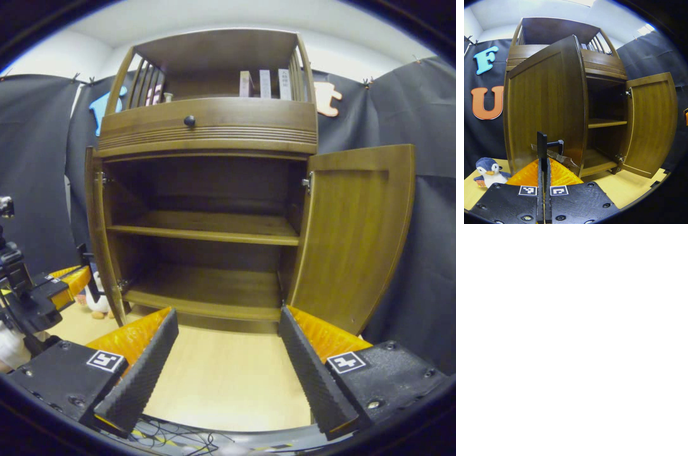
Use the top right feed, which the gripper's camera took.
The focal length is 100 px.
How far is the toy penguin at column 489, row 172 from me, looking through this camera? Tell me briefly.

Close to 20.5 cm.

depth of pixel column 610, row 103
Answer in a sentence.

The camera is 57.7 cm from pixel column 610, row 103.

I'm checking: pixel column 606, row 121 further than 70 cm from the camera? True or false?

False

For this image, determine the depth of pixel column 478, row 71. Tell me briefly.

46.4 cm or so.

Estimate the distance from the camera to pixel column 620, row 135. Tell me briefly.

Depth: 48.6 cm.

